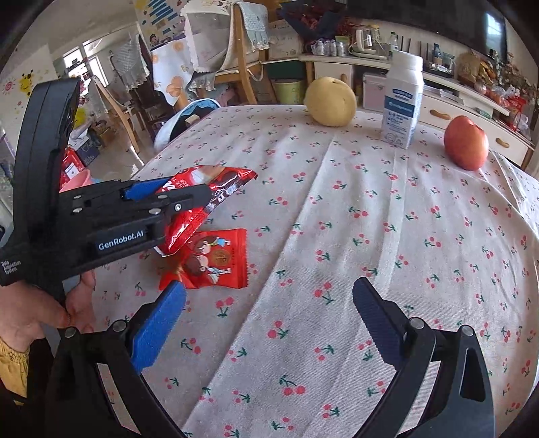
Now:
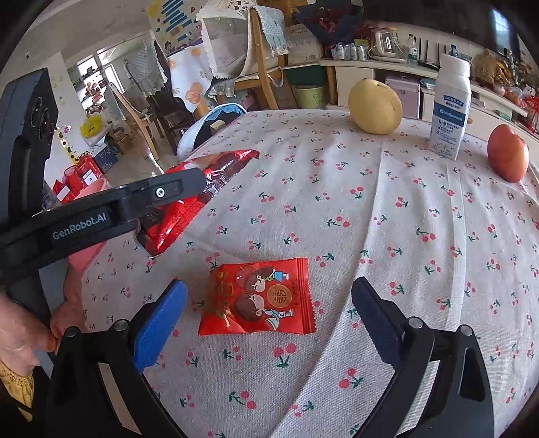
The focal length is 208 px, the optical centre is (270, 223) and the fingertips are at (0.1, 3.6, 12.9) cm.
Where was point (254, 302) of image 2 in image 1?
[199, 261]
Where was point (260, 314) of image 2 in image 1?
[204, 270]
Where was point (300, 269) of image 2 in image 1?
[239, 238]
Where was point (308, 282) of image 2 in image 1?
[245, 248]
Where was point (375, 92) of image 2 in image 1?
[329, 88]
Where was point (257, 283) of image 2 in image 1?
[203, 247]
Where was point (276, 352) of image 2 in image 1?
[217, 304]
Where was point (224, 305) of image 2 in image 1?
[178, 264]
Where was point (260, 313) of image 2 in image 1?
[203, 269]
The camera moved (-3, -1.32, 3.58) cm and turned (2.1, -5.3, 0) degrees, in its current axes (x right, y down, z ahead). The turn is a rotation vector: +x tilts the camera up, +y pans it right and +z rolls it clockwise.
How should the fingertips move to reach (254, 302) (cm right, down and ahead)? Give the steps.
In image 1: (199, 261)
Lens distortion: small
Without the rotation = (199, 261) rotated by (-2.1, 5.3, 0) degrees = (219, 268)
Disparity in x = 219 − 254 = -35 px
Pixels from centre = 219 − 270 = -51 px
Depth = (focal length × move right − pixels from centre × move ahead) ÷ disparity = (208 × (-3) − (-51) × 3.58) ÷ (-35) = (-624 − (-182.58)) ÷ (-35) = -441.42 ÷ (-35) = 12.6 cm
Right of the camera ≈ -1.1 cm
Down from the camera ≈ 5.1 cm
From the fingertips = (right, down, depth) − fingertips = (-1.1, 5.1, 12.6) − (0.1, 3.6, 12.9) = (-1.2, 1.5, -0.3) cm
Is that point where the fingertips would close? maybe
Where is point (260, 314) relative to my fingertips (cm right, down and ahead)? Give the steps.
In image 1: (204, 270)
Lens distortion: too large to triangulate
Depth ≈ 11.5 cm
Right of the camera ≈ -0.6 cm
Down from the camera ≈ 5.4 cm
From the fingertips = (right, down, depth) − fingertips = (-0.6, 5.4, 11.5) − (0.1, 3.6, 12.9) = (-0.7, 1.8, -1.4) cm
Is that point where the fingertips would close? maybe
